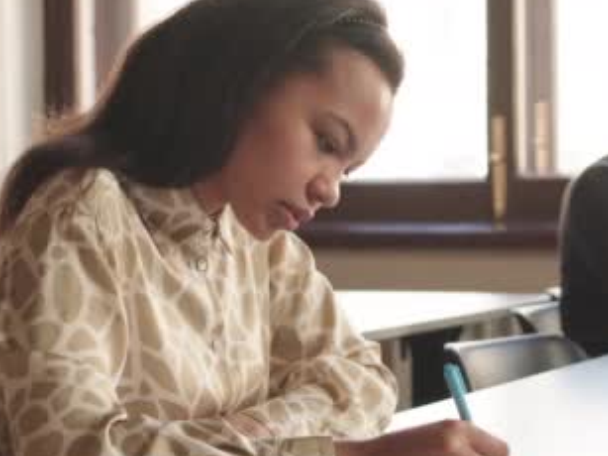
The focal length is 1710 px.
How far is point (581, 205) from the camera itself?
10.7ft

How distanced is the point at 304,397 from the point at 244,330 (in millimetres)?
91

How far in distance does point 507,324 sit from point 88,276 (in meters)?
3.07

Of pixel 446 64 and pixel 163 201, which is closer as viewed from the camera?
pixel 163 201

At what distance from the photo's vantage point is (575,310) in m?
3.26

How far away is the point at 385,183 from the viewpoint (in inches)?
222

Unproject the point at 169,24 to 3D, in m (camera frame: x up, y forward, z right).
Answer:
(0.19, 1.58, -0.12)

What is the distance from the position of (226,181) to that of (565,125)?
3874 millimetres

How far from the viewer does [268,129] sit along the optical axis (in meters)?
1.54

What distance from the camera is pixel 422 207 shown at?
558 centimetres

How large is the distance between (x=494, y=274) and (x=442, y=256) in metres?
0.19

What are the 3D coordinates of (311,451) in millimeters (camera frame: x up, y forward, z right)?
(-190, 1458, 7)

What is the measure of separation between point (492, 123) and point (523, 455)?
372cm

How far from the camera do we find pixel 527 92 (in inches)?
212

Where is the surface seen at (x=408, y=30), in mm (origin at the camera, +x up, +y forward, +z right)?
(643, 5572, 343)

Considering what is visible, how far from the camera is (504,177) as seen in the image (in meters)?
5.40

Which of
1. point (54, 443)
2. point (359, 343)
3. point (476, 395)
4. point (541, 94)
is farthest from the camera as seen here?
point (541, 94)

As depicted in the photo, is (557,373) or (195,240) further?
(557,373)

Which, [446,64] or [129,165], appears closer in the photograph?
[129,165]

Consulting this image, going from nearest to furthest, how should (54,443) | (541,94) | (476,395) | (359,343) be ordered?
(54,443), (359,343), (476,395), (541,94)

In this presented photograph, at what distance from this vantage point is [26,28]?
622 cm

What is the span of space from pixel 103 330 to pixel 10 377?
95 mm

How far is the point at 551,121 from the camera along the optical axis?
536 cm
